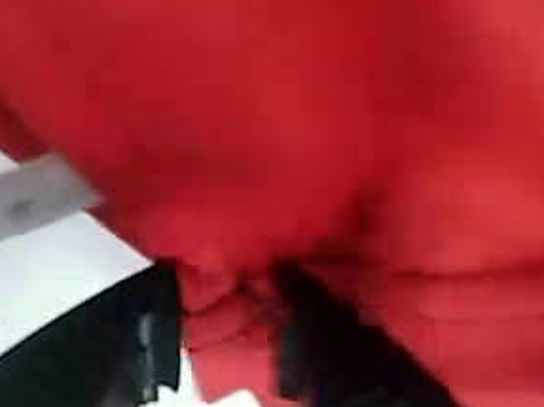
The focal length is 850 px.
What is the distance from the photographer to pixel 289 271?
5.22 inches

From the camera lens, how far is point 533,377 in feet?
0.468

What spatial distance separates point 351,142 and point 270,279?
0.025 meters

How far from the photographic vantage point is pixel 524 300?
0.140 metres

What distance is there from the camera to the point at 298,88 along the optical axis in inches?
4.89

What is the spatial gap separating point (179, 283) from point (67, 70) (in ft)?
0.119

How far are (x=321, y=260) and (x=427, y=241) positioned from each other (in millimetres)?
17

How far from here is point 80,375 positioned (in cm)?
10.2

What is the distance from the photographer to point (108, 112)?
12.4cm

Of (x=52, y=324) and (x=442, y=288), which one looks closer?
(x=52, y=324)

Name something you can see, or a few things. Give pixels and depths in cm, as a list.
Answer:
- small white tag [27, 199]: 13.0 cm

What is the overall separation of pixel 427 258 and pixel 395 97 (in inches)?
1.06

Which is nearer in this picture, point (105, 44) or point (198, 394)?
point (105, 44)

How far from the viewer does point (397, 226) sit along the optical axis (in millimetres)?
134

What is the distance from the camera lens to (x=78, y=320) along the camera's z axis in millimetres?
112

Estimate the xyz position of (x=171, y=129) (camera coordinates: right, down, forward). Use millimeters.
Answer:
(-15, -11, 127)

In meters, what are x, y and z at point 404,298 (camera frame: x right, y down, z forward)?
(0.021, 0.015, 0.139)
